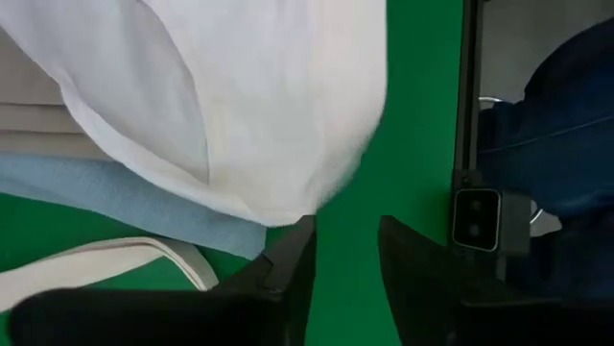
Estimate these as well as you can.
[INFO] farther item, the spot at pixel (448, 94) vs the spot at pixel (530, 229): the spot at pixel (448, 94)
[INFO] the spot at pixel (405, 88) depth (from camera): 25.5 centimetres
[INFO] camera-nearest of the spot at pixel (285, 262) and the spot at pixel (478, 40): the spot at pixel (285, 262)
